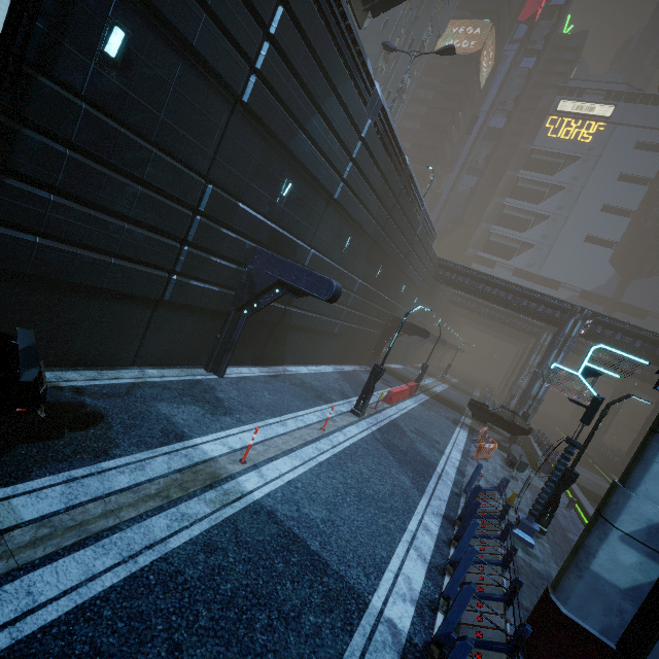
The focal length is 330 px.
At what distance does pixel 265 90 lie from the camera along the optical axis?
9.42 m

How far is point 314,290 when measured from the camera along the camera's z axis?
10.5m

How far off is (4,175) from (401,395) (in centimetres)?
1964

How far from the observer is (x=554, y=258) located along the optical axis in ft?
208

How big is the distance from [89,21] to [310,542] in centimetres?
1073

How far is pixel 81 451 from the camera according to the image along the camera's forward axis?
6133mm

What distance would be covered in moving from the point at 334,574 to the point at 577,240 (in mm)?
75946

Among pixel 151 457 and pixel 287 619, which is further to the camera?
pixel 151 457

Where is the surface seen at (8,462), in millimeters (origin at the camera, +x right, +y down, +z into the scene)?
(-5133, 2134, 5273)

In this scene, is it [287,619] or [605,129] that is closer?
[287,619]

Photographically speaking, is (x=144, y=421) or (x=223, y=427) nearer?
(x=144, y=421)

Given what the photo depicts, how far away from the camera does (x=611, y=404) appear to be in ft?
35.9

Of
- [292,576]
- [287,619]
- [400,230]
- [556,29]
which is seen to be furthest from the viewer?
[556,29]

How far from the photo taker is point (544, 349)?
4153 cm

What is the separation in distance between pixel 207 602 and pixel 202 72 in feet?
35.4

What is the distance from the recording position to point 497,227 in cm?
6819

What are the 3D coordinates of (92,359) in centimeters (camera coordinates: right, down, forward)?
(-642, 82, 891)

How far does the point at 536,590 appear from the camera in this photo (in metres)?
8.23

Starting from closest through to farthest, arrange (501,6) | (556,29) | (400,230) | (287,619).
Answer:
1. (287,619)
2. (400,230)
3. (501,6)
4. (556,29)

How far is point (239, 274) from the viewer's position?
38.4ft

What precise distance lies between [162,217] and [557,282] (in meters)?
73.2

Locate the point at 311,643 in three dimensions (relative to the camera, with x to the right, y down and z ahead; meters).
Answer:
(-0.26, 4.45, 4.68)

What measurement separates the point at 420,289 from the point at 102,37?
29507 millimetres
